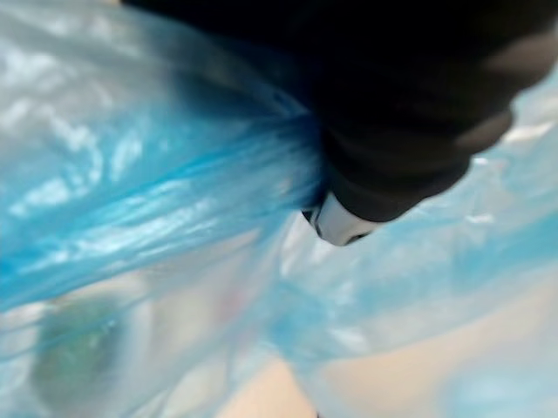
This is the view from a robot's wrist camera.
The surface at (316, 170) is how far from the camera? Looks like 0.084 meters.
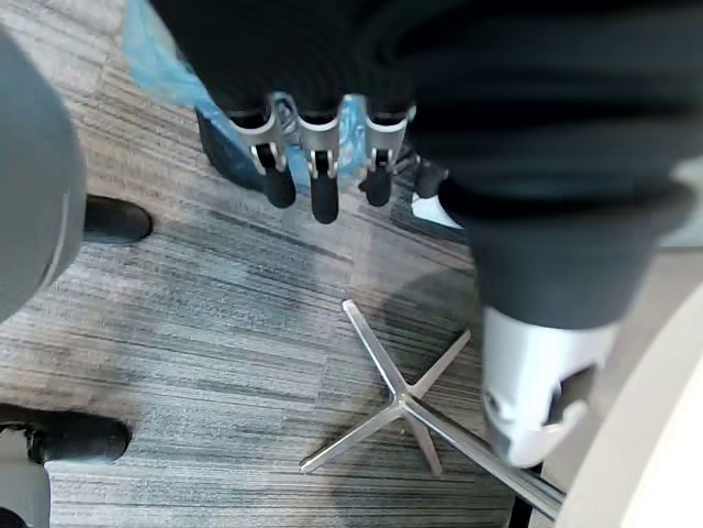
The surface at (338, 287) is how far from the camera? Looks like 0.644 meters.
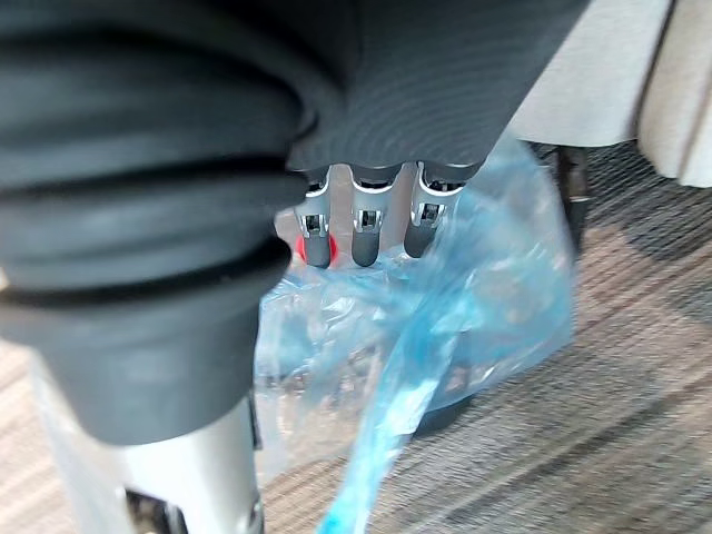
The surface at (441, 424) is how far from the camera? Looks like 0.331 meters.
